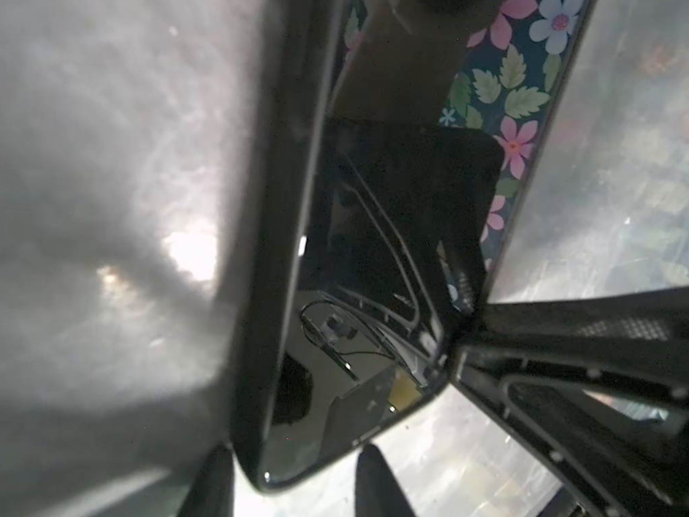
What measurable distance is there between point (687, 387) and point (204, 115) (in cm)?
10.9

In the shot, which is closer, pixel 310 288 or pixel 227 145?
pixel 227 145

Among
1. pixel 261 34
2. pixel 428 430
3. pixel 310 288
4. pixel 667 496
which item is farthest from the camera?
pixel 428 430

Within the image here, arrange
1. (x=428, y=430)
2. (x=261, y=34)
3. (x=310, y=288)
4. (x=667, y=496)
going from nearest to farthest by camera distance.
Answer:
(x=261, y=34) → (x=310, y=288) → (x=667, y=496) → (x=428, y=430)

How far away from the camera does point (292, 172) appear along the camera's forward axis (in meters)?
0.073

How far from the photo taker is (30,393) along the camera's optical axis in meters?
0.061

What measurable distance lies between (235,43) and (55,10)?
0.074ft

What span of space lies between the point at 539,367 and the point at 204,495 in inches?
3.28

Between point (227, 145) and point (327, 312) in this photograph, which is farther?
point (327, 312)

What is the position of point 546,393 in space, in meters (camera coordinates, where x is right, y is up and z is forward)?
(0.049, -0.031, 0.123)

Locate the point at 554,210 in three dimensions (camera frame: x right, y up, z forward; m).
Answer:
(0.072, 0.017, 0.165)

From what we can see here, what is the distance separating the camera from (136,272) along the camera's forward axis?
0.064 meters

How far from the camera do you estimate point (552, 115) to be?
126 millimetres

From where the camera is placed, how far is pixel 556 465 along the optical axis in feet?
0.412

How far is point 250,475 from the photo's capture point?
9.5 cm

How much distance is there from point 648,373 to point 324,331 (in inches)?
2.82

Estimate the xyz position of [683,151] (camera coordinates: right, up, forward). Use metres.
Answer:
(0.178, 0.055, 0.256)

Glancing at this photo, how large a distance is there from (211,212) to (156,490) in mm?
53

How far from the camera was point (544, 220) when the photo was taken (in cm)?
16.2

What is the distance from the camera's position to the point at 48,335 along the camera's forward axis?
59mm

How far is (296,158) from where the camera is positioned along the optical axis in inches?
2.84

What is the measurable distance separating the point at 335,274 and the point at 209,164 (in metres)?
0.034
